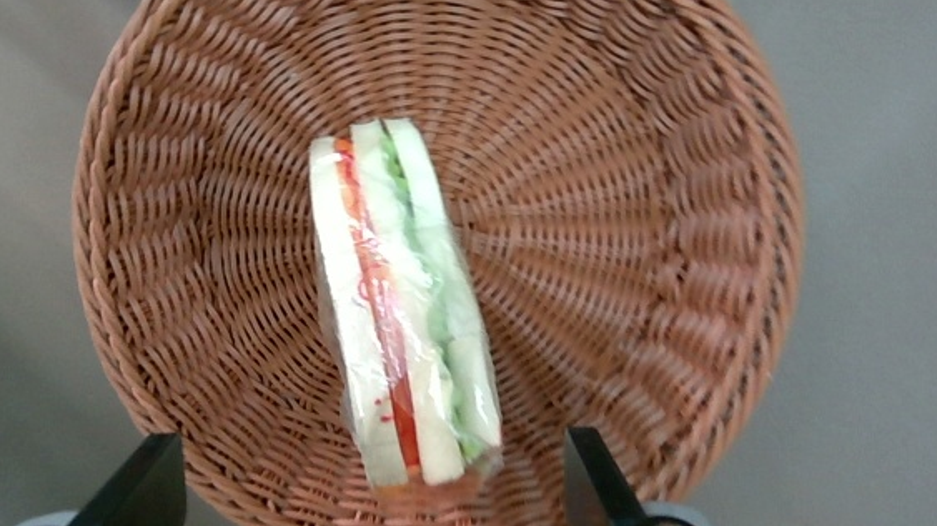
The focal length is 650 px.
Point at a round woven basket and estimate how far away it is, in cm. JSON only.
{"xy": [578, 95], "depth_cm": 28.7}
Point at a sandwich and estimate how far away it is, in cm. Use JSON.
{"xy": [403, 302], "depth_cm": 22.1}
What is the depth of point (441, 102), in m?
0.292
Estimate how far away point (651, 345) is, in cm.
28.7
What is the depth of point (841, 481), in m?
0.307
